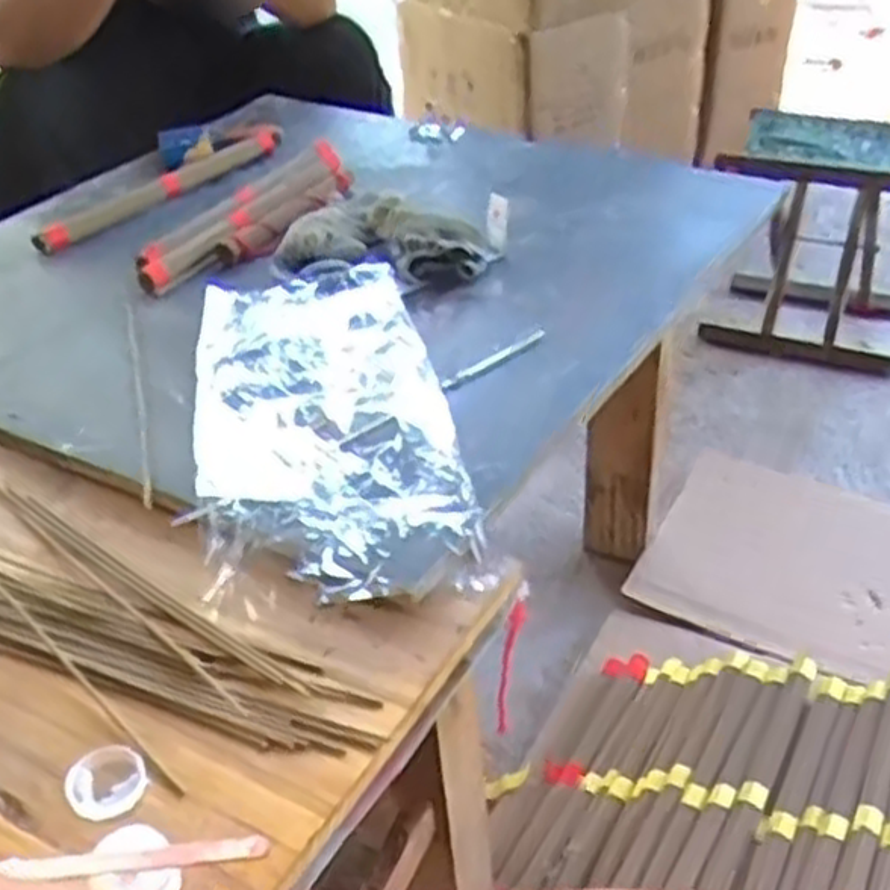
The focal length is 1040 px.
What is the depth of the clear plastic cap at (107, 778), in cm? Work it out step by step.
Edges: (63, 783), (149, 783)
Real size: about 4.3 cm
Apparent size = 149 - 63 = 86 px
Depth = focal length * real size / apparent size = 1040 * 4.3 / 86 = 52.0 cm
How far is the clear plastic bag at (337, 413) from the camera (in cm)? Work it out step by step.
Edges: (353, 265), (351, 601)
Real size: about 24.2 cm
Apparent size = sqrt((353 - 351)^2 + (601 - 265)^2) = 336 px
Depth = focal length * real size / apparent size = 1040 * 24.2 / 336 = 74.9 cm
